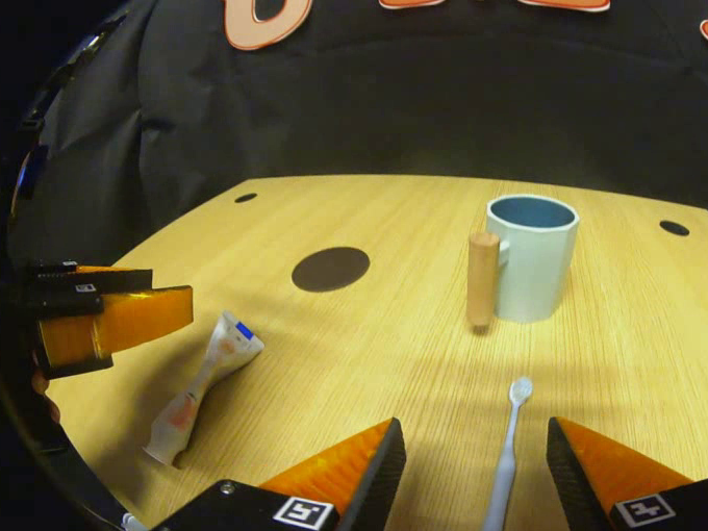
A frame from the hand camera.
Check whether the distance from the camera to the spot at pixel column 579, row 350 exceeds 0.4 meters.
No.
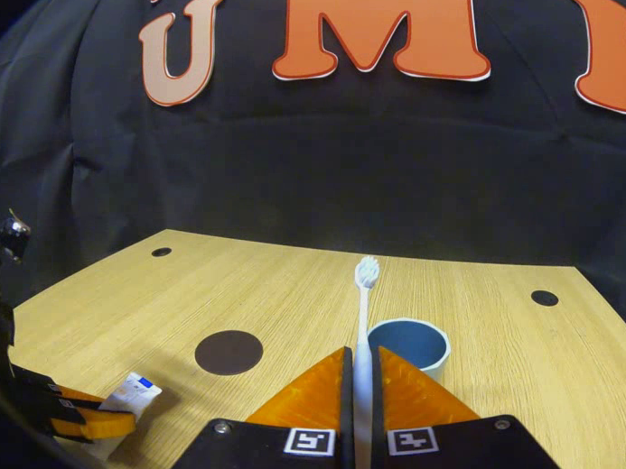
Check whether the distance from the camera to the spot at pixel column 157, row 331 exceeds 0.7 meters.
No.
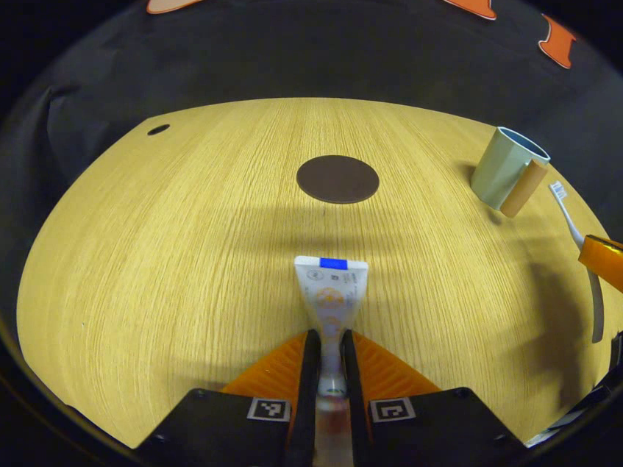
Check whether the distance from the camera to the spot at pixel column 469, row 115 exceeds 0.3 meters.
Yes.
